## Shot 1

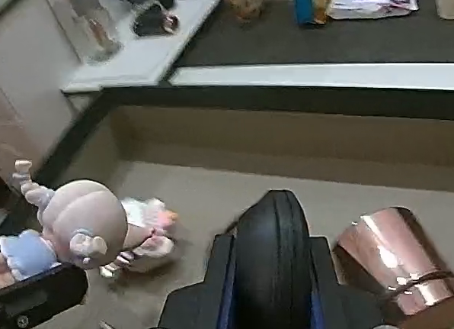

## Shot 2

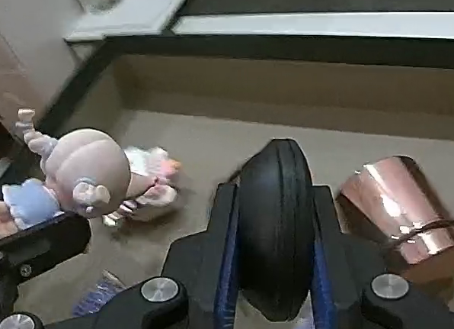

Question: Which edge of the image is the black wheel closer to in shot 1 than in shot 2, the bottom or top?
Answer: bottom

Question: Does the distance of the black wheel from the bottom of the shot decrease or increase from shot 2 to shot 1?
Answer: decrease

